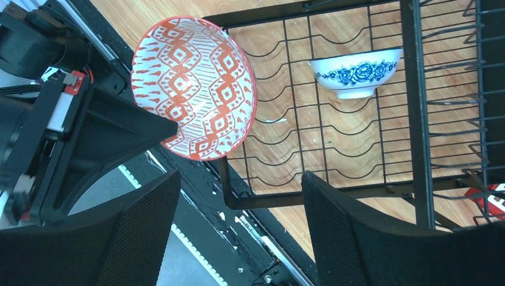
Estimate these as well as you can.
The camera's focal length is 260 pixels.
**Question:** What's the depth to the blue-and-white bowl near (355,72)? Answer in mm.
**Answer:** 308

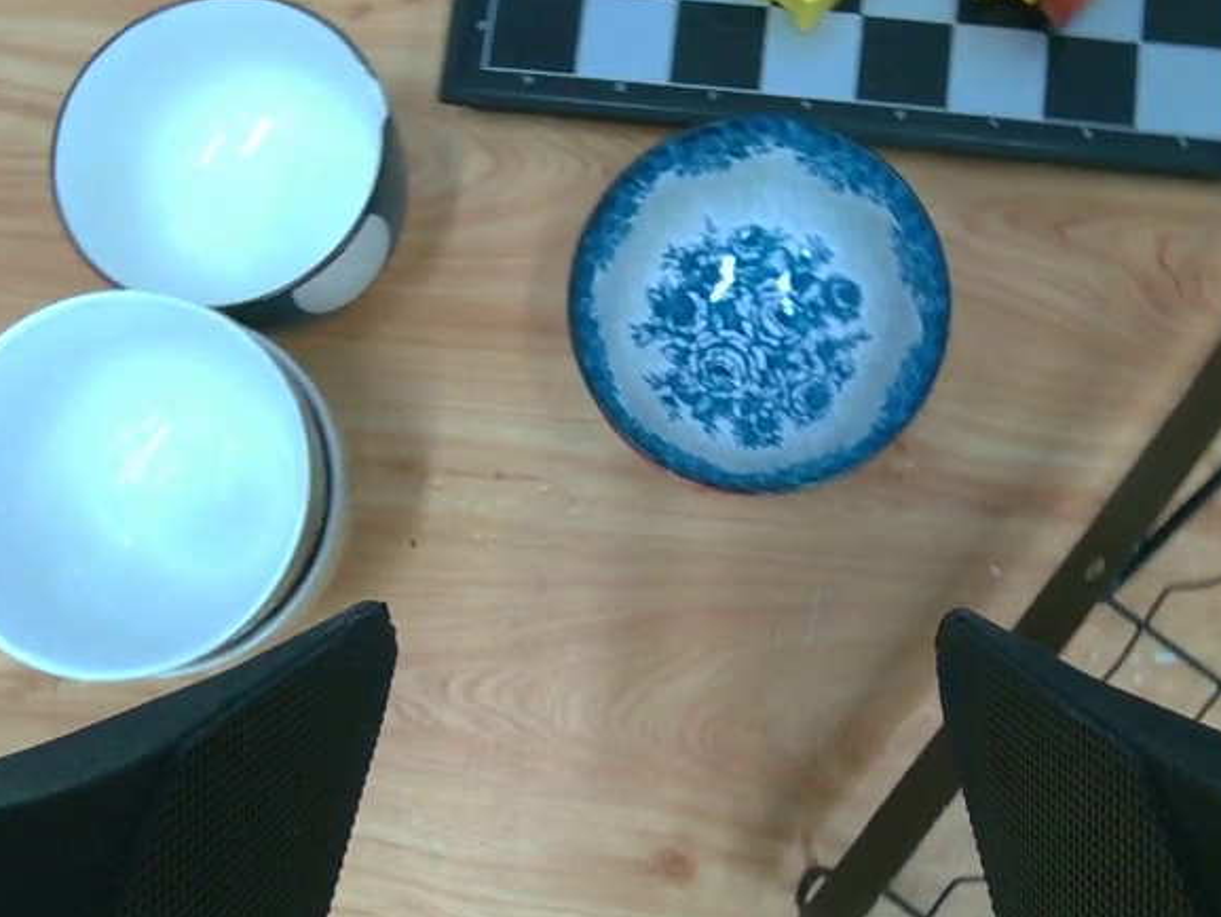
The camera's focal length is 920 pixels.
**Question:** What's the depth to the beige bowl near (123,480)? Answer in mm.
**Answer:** 309

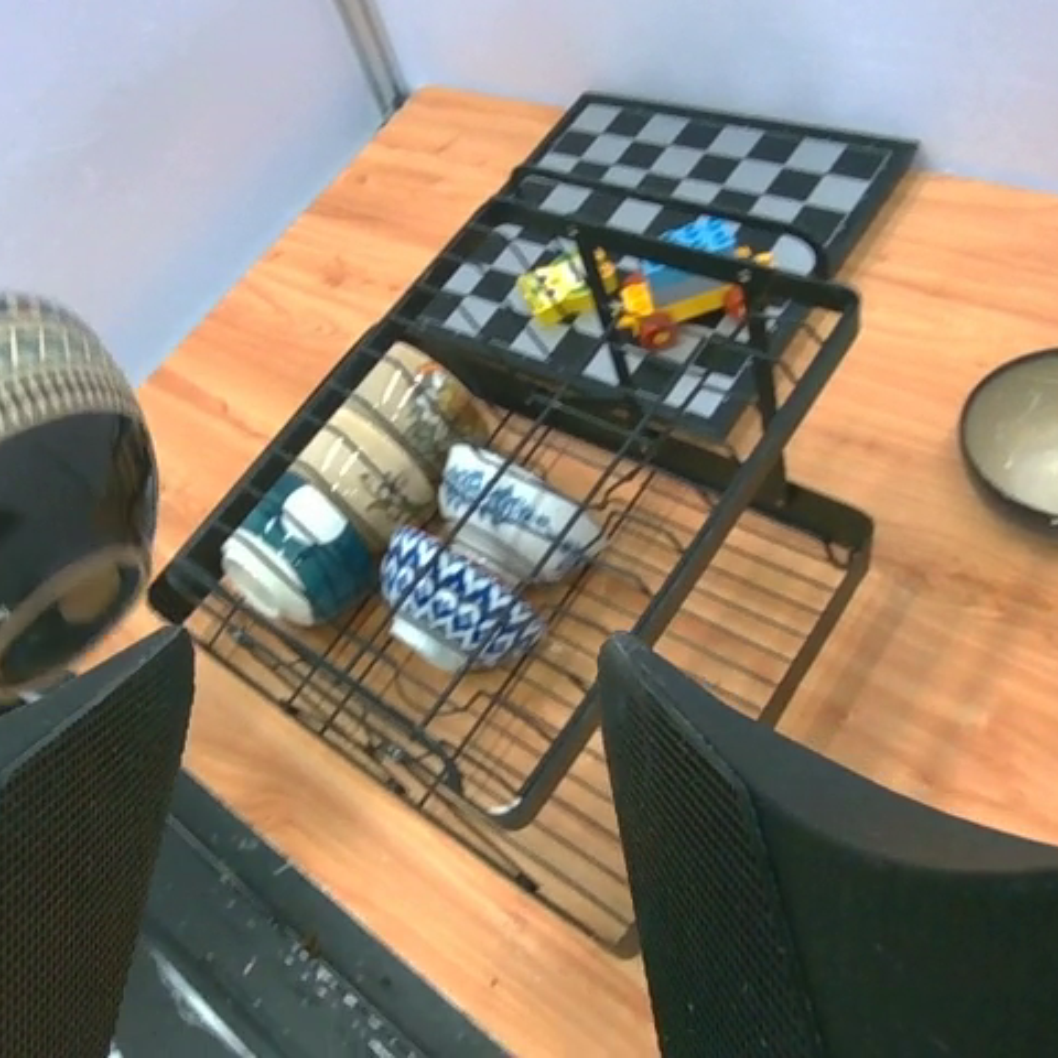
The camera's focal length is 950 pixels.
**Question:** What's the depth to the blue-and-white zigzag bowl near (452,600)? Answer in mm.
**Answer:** 553

